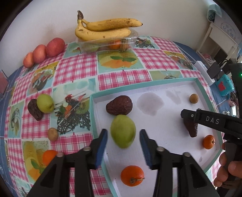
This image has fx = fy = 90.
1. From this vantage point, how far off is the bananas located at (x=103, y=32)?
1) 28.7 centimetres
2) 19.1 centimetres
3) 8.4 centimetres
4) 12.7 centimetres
2)
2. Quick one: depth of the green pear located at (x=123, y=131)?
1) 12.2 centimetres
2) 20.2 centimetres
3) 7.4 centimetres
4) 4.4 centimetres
1)
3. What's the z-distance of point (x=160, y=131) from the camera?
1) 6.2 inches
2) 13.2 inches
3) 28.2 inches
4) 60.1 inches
1)
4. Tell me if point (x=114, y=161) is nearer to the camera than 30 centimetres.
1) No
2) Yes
2)
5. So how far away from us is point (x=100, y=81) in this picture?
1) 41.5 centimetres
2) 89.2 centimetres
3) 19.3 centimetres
3)
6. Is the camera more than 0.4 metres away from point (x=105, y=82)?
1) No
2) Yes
1)
